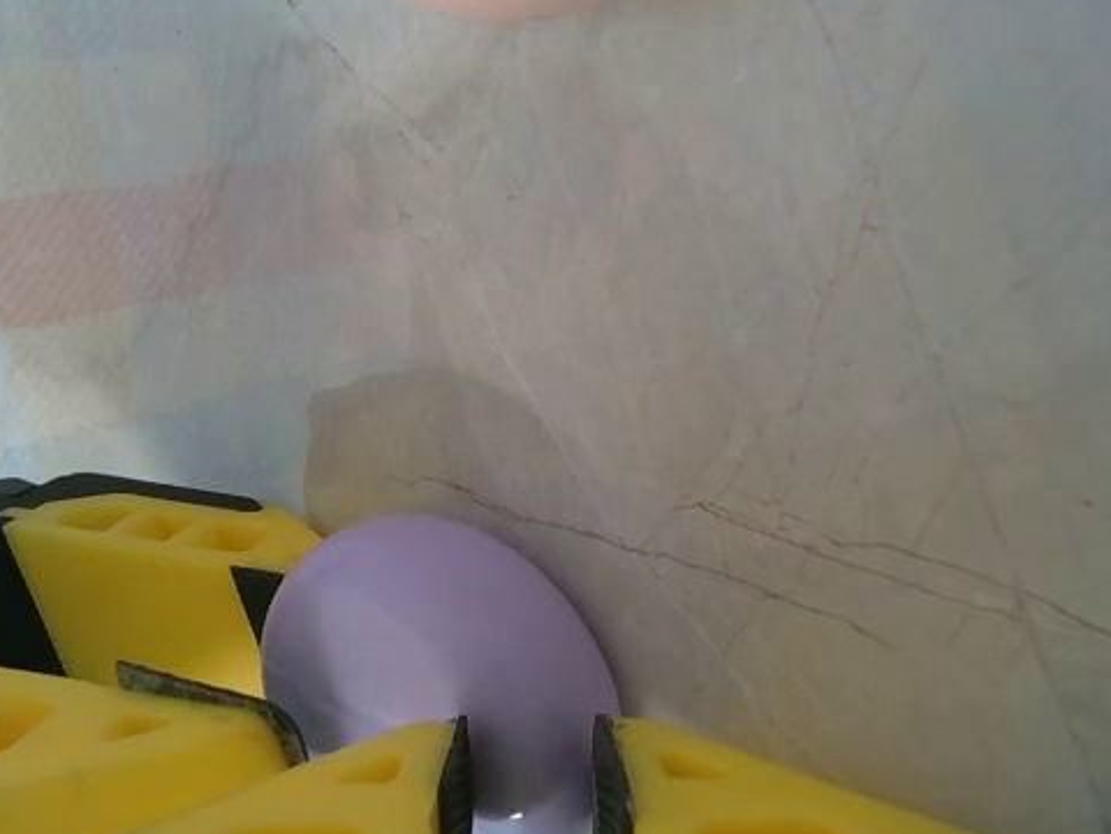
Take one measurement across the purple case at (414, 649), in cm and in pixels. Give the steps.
Physical span: about 4.6 cm
Endpoints: (317, 548), (589, 832)
Span in pixels = sqrt((589 - 317)^2 + (832 - 548)^2) = 393 px
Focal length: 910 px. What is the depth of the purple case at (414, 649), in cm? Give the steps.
Distance from the camera = focal length * physical span / span in pixels = 910 * 4.6 / 393 = 10.7 cm
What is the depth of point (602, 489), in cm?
9.6
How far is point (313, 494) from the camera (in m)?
0.150
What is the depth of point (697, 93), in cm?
7.5
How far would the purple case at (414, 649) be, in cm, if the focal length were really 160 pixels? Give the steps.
Distance from the camera = focal length * physical span / span in pixels = 160 * 4.6 / 393 = 1.9 cm
